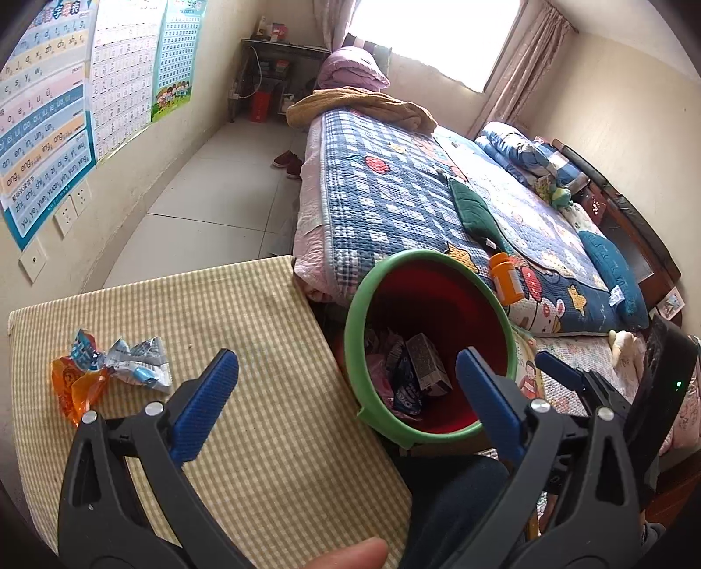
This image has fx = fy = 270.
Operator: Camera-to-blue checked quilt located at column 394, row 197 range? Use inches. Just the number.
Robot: 24.1
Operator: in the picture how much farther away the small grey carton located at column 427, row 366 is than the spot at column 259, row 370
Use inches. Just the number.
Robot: 3.9
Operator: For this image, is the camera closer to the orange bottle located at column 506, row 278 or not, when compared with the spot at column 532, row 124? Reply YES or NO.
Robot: YES
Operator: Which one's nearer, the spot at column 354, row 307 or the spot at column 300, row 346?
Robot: spot at column 354, row 307
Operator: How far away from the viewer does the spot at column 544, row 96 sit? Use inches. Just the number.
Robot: 73.4
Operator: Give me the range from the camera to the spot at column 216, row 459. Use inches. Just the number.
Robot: 8.5
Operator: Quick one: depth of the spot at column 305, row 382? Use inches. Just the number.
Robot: 12.3
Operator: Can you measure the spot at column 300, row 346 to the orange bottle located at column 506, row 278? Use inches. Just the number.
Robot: 17.5
